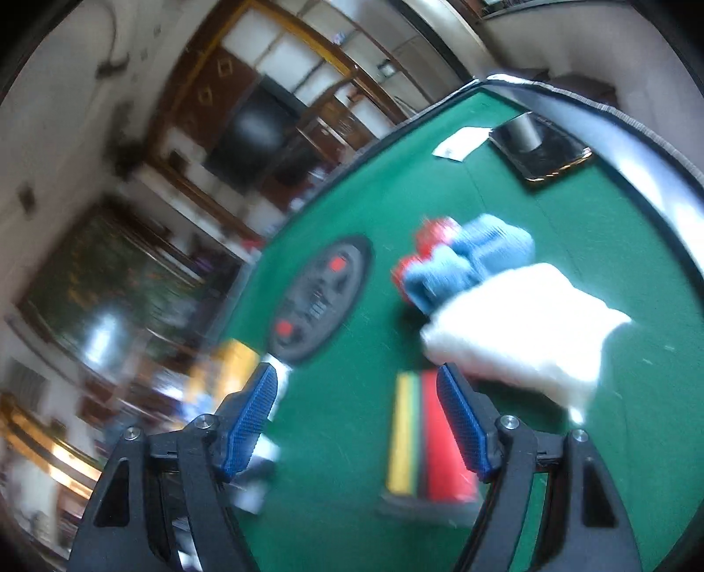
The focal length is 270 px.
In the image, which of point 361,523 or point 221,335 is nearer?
point 361,523

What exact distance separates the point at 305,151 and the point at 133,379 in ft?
7.405

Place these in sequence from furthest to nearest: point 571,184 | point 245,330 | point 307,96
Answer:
point 307,96, point 245,330, point 571,184

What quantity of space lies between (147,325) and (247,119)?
2481mm

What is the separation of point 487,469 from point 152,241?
3.946 m

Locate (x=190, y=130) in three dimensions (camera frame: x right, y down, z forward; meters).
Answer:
(-1.678, -1.696, 2.019)

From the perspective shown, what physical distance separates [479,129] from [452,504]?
48.5cm

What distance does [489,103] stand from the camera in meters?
0.371

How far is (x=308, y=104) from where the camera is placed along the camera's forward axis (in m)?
1.882

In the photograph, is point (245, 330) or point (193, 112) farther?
point (193, 112)

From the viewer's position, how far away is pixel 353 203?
0.526m

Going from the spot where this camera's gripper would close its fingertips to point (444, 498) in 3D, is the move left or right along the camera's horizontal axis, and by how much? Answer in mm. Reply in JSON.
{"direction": "right", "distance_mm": 54}

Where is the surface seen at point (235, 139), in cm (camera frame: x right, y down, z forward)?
(-111.5, -147.0, 206.2)

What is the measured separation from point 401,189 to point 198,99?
2.691 meters

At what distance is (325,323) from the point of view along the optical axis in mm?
349

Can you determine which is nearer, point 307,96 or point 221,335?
point 221,335

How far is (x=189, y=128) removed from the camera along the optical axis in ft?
6.560

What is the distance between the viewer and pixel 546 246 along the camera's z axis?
17.9 cm

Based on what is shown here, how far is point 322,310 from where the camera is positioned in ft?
1.225

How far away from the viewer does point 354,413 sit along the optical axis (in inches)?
9.10

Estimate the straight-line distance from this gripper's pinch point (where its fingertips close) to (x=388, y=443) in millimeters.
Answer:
102

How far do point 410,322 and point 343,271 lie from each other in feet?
0.558

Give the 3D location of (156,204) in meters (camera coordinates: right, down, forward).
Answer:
(-2.526, -1.173, 2.656)

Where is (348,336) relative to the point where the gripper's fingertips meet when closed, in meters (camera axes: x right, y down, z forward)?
(-0.007, 0.008, 0.172)

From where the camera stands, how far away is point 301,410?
0.930 ft

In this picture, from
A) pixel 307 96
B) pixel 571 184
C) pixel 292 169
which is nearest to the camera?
pixel 571 184

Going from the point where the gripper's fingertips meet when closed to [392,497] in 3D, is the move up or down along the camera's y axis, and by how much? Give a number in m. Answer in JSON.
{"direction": "down", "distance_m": 0.107}
